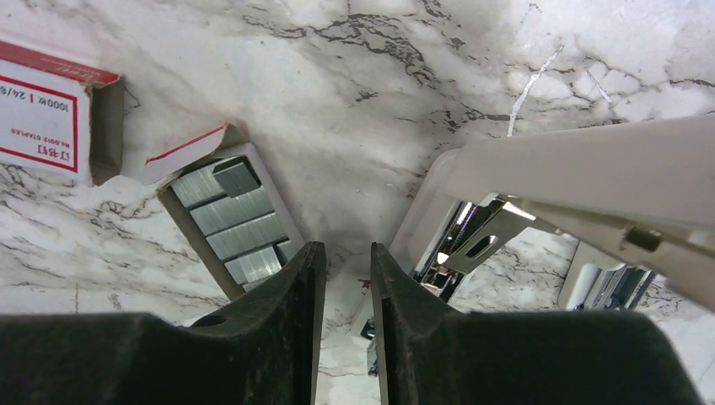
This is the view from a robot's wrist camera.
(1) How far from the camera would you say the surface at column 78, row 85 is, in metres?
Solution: 0.115 metres
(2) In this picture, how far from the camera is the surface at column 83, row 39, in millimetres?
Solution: 124 millimetres
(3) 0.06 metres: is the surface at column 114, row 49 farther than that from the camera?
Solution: yes
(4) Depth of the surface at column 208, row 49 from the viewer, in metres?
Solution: 0.126 metres
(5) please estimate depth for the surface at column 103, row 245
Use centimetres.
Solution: 15.9 centimetres
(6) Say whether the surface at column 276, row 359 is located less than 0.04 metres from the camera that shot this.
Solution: no
